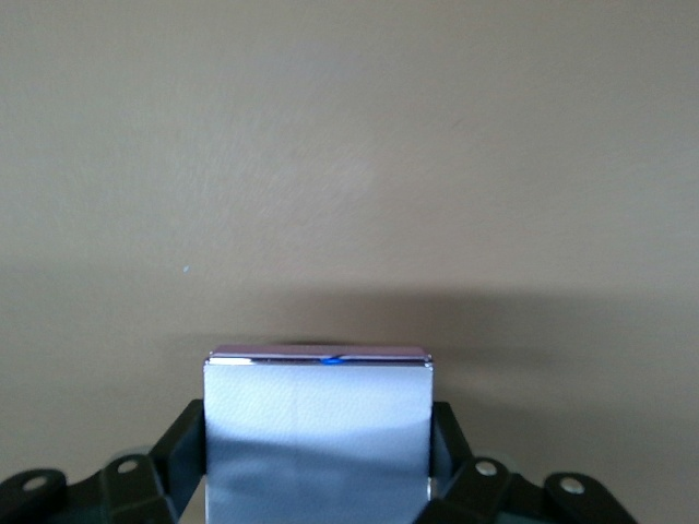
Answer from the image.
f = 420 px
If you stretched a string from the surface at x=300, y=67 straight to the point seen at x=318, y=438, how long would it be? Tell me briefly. 0.145m
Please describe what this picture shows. A pale, flat-faced object with a thin purplish top edge and a small blue mark is positioned between two black gripper fingers, in front of a plain beige-grey surface.
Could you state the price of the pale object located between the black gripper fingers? Its price cannot be determined from the photo.
